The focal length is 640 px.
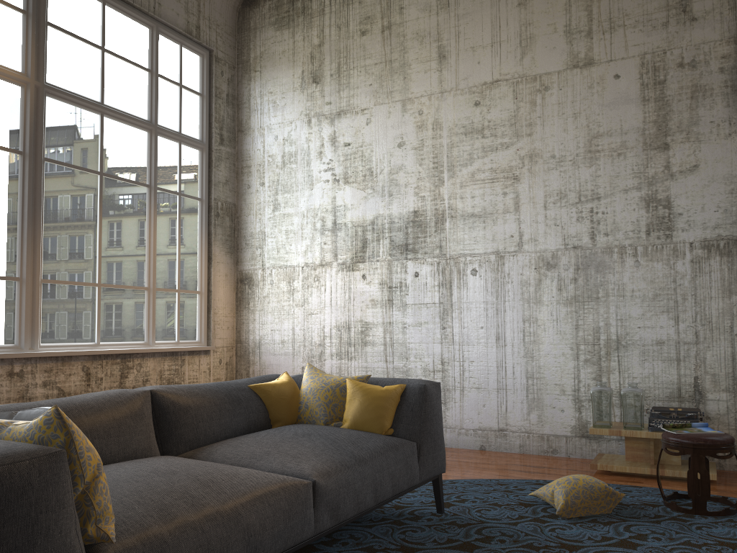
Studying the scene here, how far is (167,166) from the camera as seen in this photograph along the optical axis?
6.68 meters

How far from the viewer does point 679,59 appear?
213 inches

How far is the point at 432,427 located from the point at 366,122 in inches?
159

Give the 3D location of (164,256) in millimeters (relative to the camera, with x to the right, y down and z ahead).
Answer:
(-2113, -418, 6607)

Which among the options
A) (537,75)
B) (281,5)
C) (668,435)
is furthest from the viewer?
(281,5)

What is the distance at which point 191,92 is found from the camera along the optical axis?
7042mm

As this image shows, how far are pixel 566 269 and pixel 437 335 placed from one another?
1.38m

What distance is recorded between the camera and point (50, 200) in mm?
5464

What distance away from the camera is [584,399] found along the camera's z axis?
18.5ft

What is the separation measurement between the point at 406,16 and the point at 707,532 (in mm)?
5421

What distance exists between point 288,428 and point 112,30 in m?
4.66

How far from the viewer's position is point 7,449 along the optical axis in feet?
5.36

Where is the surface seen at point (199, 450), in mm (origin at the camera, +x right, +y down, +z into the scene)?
(-834, 754, 3141)

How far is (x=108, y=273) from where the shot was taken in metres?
5.98

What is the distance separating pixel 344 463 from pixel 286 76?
17.9ft

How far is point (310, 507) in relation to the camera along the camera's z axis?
2655mm

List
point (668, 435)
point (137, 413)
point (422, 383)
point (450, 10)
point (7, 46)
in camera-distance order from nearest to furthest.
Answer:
1. point (137, 413)
2. point (422, 383)
3. point (668, 435)
4. point (7, 46)
5. point (450, 10)

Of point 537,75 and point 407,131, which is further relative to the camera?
point 407,131

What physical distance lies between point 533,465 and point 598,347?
3.89 feet

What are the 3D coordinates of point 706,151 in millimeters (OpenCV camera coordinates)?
(2794, -1203, 5276)

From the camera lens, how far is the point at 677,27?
5.42 m

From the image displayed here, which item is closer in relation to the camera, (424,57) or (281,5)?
(424,57)
